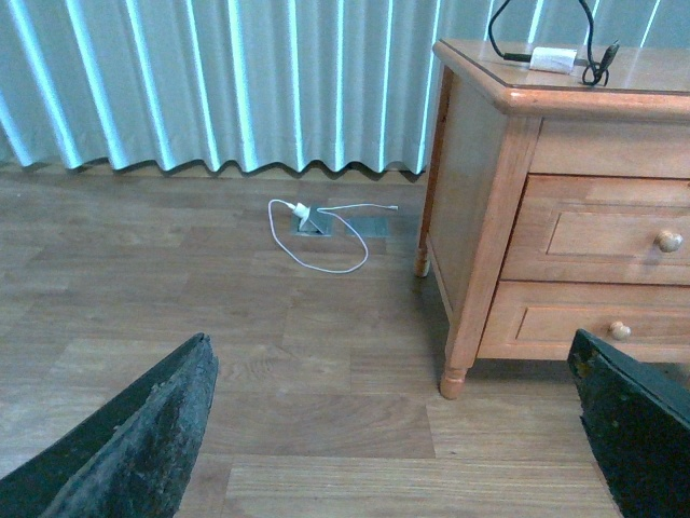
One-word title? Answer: Cables
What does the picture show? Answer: A gripper faces a wood-look floor with a white cable and plug at a floor outlet, beside a wooden cabinet with a black cable on top and a pale blue curtain behind.
Give me the depth of the charger at (553, 59). (Unit: cm) Answer: 49.3 centimeters
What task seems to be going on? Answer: Unclear, perhaps handling a cable
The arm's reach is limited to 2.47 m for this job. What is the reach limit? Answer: 2.47 m
Between the charger at (553, 59) and the drawer at (605, 231), what's the distance, in cm? Answer: 21.5 centimeters
